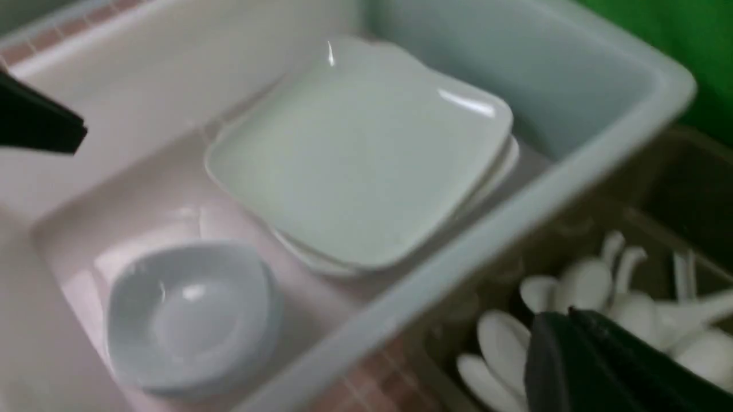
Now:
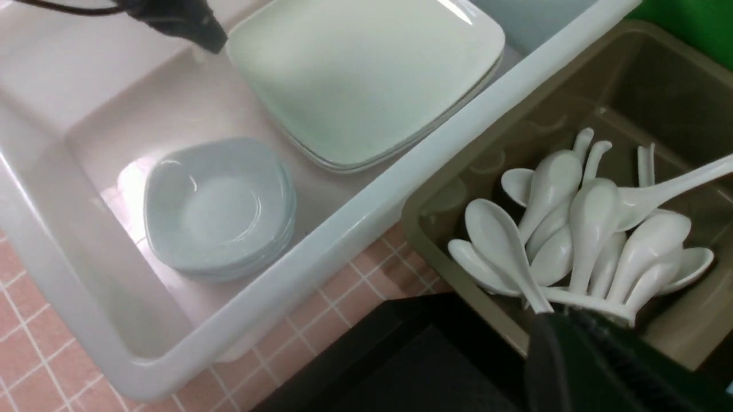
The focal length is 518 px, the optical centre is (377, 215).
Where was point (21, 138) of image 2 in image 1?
out of view
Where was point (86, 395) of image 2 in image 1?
out of view
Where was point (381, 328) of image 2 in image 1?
out of view
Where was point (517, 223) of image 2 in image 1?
hidden
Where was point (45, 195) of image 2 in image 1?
out of view
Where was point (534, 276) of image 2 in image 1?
hidden
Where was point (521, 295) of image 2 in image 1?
out of view
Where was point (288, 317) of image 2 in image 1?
out of view
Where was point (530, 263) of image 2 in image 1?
hidden
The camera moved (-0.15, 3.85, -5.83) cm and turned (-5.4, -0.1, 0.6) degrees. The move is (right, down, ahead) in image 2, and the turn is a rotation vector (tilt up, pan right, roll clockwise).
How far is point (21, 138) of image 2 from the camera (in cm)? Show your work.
In image 1: out of view, so can't triangulate
Depth by eye ≈ 48.5 cm
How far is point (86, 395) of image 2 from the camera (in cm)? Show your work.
In image 1: out of view, so can't triangulate
Depth by eye ≈ 45.9 cm
